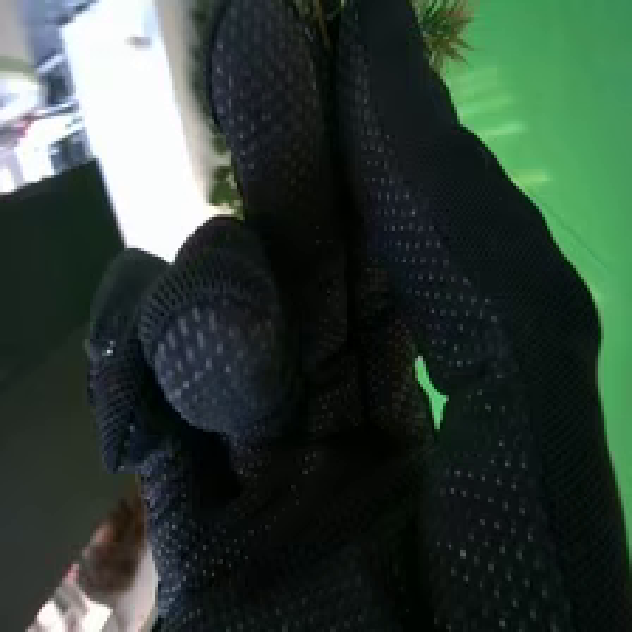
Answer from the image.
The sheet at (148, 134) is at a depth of 220.6 centimeters.
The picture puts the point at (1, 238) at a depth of 48.4 centimeters.
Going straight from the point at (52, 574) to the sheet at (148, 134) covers 207.1 centimeters.
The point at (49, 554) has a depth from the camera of 52.2 centimeters.
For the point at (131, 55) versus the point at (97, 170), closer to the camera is the point at (97, 170).
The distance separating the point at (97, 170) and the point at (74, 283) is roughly 12.7 centimeters.
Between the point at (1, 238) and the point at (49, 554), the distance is 29.3 centimeters.
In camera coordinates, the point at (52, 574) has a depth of 52.4 centimeters.
